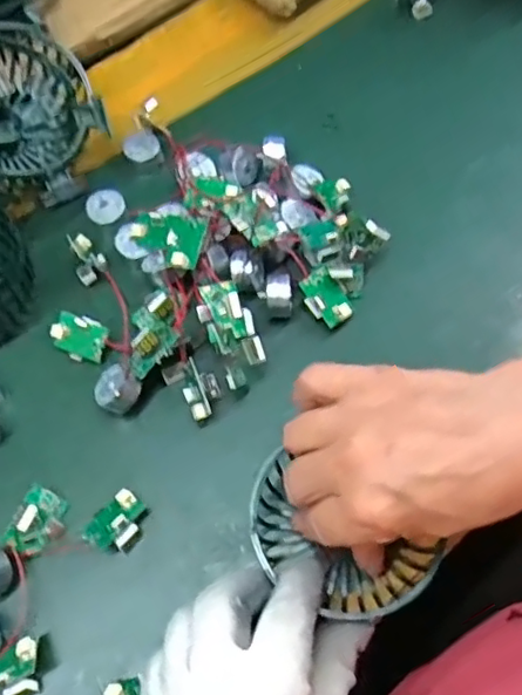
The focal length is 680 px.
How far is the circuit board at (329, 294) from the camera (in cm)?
37.6
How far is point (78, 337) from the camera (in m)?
0.37
